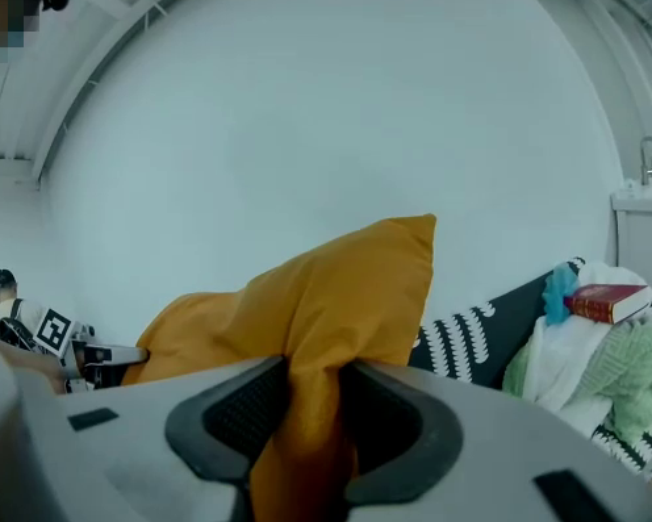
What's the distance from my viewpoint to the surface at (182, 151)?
Approx. 607 mm.
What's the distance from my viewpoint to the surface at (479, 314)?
Approx. 522 mm.
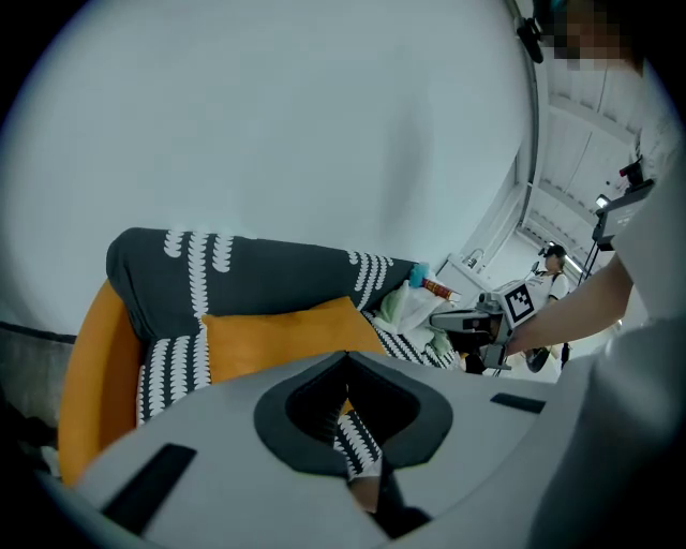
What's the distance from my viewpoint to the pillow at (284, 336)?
Approx. 384 mm.
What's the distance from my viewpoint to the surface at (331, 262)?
Approx. 597 mm.
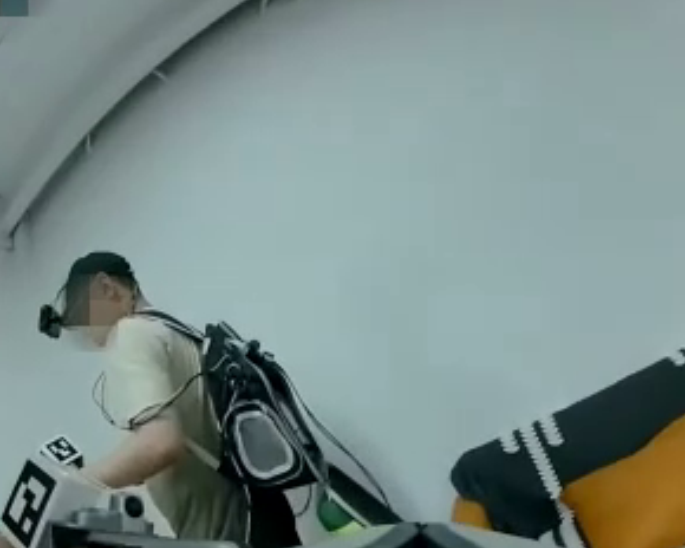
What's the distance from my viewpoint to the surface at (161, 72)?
Approx. 1860 mm.
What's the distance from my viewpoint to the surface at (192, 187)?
Approx. 1607 mm.
